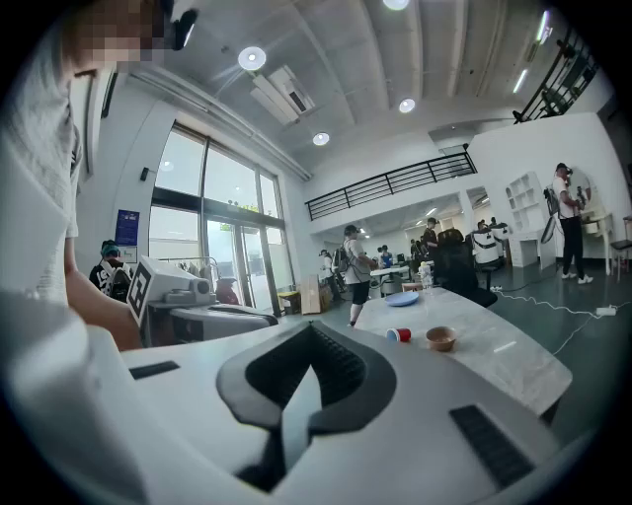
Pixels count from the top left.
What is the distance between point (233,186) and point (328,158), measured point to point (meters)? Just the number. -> 3.514
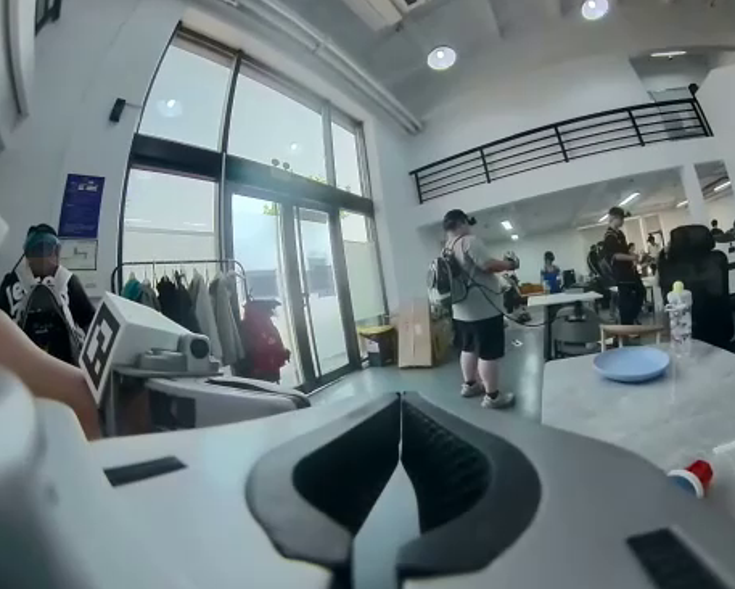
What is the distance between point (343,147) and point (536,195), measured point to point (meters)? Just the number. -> 3.275
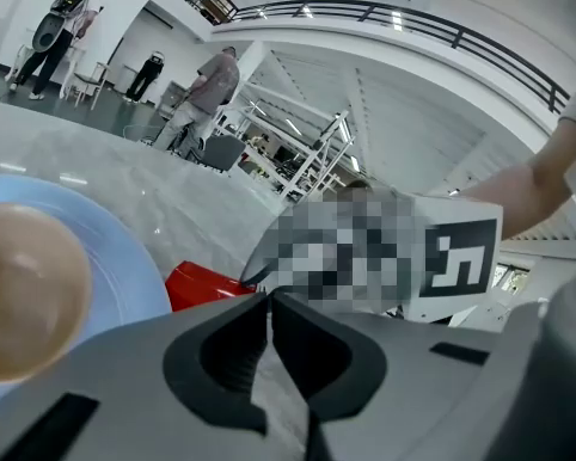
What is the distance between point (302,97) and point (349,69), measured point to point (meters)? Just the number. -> 2.108
